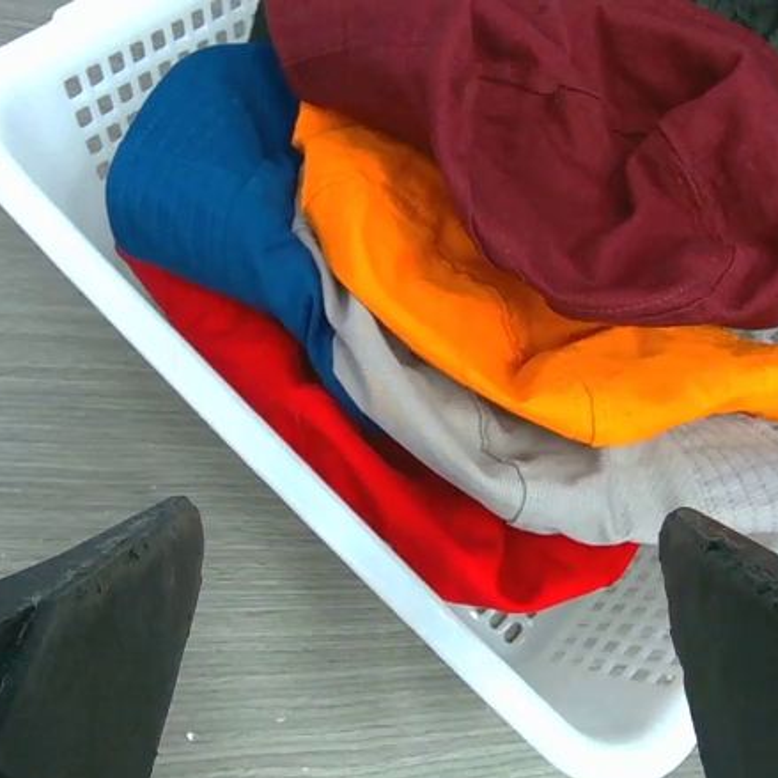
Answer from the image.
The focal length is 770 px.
Q1. If the photo were rotated 90 degrees clockwise, which would be further left: the maroon hat near (614, 119) or the orange hat near (608, 381)?
A1. The orange hat.

Q2. To close the sideways distance to the orange hat near (608, 381), should the arm shift right or left as seen by the wrist camera?
A2. Right.

Q3. A crop window starts centred on the image; to move it farther from the white basket near (573, 669), should it slide right or left?
A3. Left.

Q4. If you traced a finger across the picture starting from its right side, would it hit the blue hat near (202, 181) after the maroon hat near (614, 119)?
A4. Yes.

Q5. After a horizontal flip of the picture, which one should I tell a viewer is the rightmost, the blue hat near (202, 181) or the maroon hat near (614, 119)?
A5. The blue hat.

Q6. Zoomed in at the top of this image and scrolling down, which of the orange hat near (608, 381) or the maroon hat near (614, 119) comes into view first?
A6. The maroon hat.

